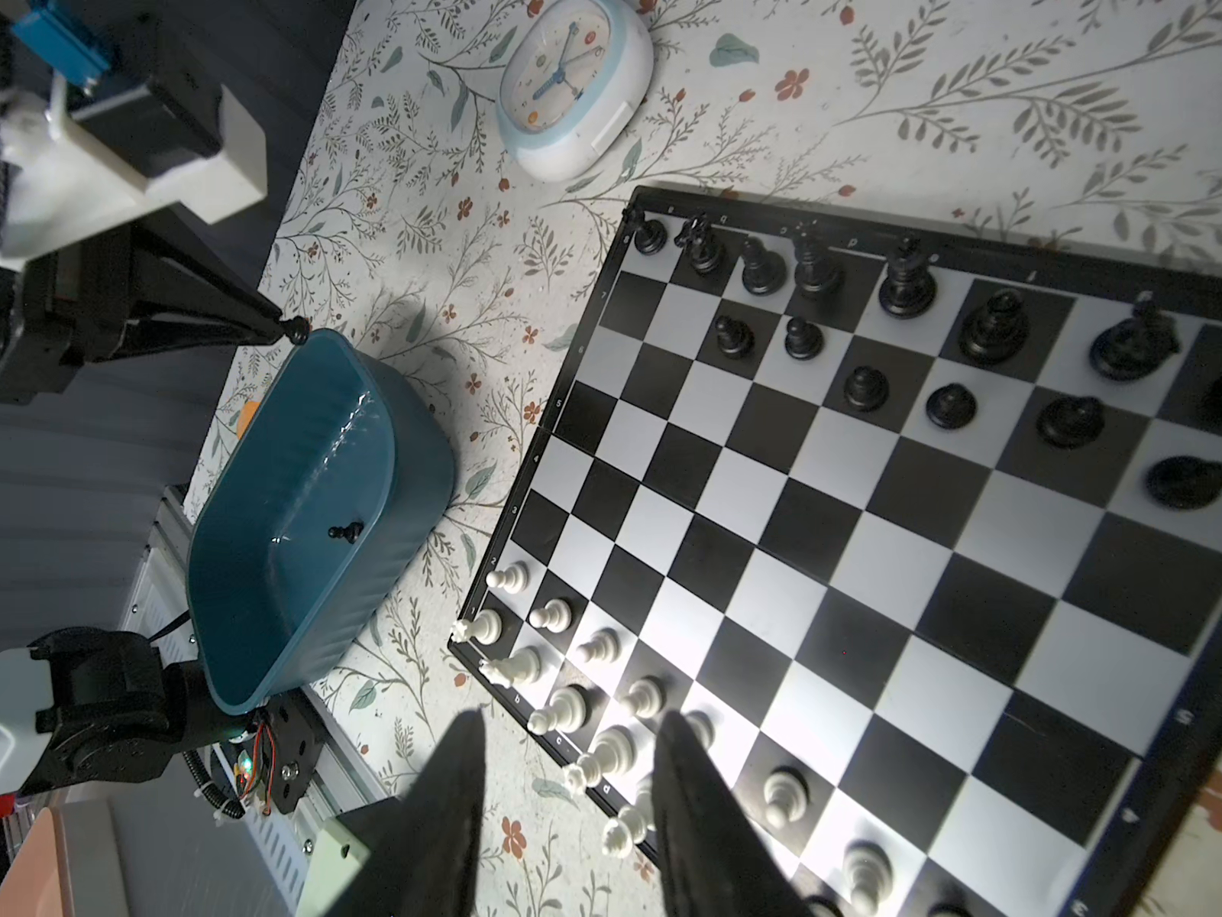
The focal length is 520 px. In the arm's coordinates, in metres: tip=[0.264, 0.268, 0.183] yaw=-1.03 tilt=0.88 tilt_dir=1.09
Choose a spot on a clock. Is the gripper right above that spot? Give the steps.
Clock: at (578, 71)
Where the gripper would land: (760, 650)
Gap right in the picture ≈ -0.072 m
Gap up in the picture ≈ 0.313 m
Picture right, in the arm's axes = (cos(yaw), sin(yaw)) = (cos(-1.03), sin(-1.03)) = (0.515, -0.857)
Picture up, in the arm's axes = (-sin(yaw), cos(yaw)) = (0.857, 0.515)
Move = gap right × picture right + gap up × picture up = -0.072 × (0.515, -0.857) + 0.313 × (0.857, 0.515) = (0.231, 0.223) m
New position = tip + move = (0.264, 0.268) + (0.231, 0.223) = (0.495, 0.491) m
Length of the move = √(0.231² + 0.223²) = 0.321 m
Lined up (within 0.02 m)? 0.321 ≥ 0.02, so no
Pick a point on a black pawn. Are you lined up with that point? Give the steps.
Black pawn: at (1072, 418)
Where the gripper would land: (760, 650)
Gap right in the picture ≈ 0.110 m
Gap up in the picture ≈ 0.074 m
Picture right, in the arm's axes = (cos(yaw), sin(yaw)) = (cos(-1.03), sin(-1.03)) = (0.515, -0.857)
Picture up, in the arm's axes = (-sin(yaw), cos(yaw)) = (0.857, 0.515)
Move = gap right × picture right + gap up × picture up = 0.110 × (0.515, -0.857) + 0.074 × (0.857, 0.515) = (0.120, -0.056) m
New position = tip + move = (0.264, 0.268) + (0.120, -0.056) = (0.384, 0.212) m
Length of the move = √(0.120² + (-0.056)²) = 0.132 m
Lined up (within 0.02 m)? 0.132 ≥ 0.02, so no
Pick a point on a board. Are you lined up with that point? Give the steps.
Board: at (935, 616)
Where the gripper would land: (760, 650)
Gap right in the picture ≈ 0.065 m
Gap up in the picture ≈ 0.015 m
Picture right, in the arm's axes = (cos(yaw), sin(yaw)) = (cos(-1.03), sin(-1.03)) = (0.515, -0.857)
Picture up, in the arm's axes = (-sin(yaw), cos(yaw)) = (0.857, 0.515)
Move = gap right × picture right + gap up × picture up = 0.065 × (0.515, -0.857) + 0.015 × (0.857, 0.515) = (0.046, -0.048) m
New position = tip + move = (0.264, 0.268) + (0.046, -0.048) = (0.310, 0.220) m
Length of the move = √(0.046² + (-0.048)²) = 0.066 m
Lined up (within 0.02 m)? 0.066 ≥ 0.02, so no
